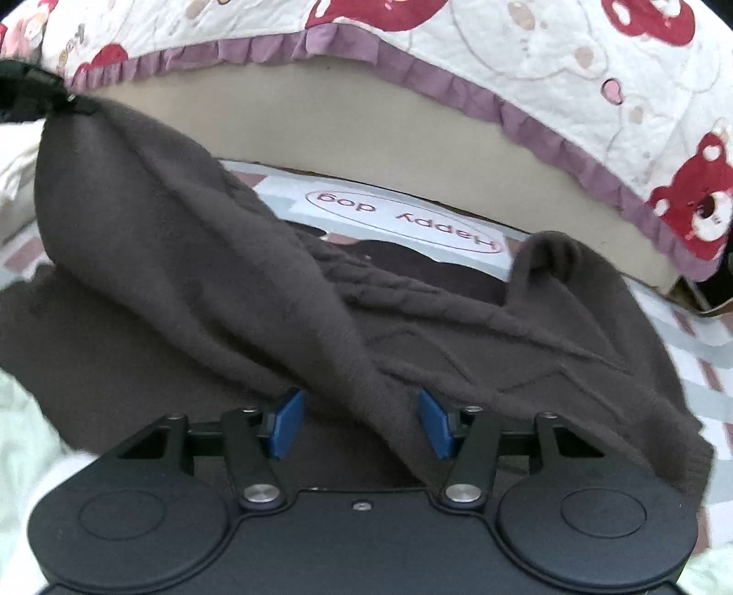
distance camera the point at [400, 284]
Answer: 26.2 centimeters
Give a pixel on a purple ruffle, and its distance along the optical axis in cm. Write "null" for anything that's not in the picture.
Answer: [524, 128], 37.7 centimeters
